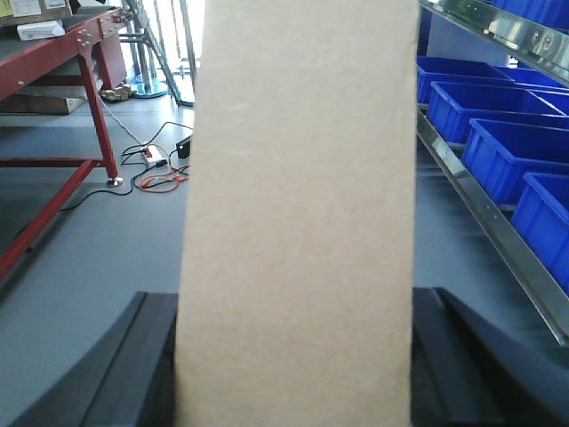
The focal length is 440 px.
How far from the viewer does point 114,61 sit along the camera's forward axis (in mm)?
2293

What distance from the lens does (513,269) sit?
125.3cm

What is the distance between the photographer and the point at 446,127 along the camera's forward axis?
1884 mm

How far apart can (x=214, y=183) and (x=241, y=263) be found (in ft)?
0.053

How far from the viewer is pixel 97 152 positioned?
263.1 cm

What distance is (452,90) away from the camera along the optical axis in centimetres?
204.9

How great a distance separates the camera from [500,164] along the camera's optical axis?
146.7 cm

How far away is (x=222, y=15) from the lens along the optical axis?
0.089 metres

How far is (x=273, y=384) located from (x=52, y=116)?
3543 mm

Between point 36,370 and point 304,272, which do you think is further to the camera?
point 36,370

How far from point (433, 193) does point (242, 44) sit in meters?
2.206

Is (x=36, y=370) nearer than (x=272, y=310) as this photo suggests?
No

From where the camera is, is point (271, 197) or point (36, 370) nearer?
point (271, 197)

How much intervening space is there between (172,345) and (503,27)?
5.020 feet

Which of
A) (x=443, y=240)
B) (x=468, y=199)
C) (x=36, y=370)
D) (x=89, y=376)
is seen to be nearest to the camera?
(x=89, y=376)

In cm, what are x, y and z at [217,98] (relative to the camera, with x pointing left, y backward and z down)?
(1.3, -8.7, -2.0)

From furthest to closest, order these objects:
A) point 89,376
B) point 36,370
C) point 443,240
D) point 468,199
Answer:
point 443,240 → point 468,199 → point 36,370 → point 89,376

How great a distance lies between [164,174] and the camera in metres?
2.376

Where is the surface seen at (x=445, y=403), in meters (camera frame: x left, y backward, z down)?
(-0.027, -0.073, 0.033)

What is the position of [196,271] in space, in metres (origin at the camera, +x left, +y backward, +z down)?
(0.016, -0.084, 0.014)

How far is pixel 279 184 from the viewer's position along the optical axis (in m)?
0.085

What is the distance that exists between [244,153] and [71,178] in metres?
2.198

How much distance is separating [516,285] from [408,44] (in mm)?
1770
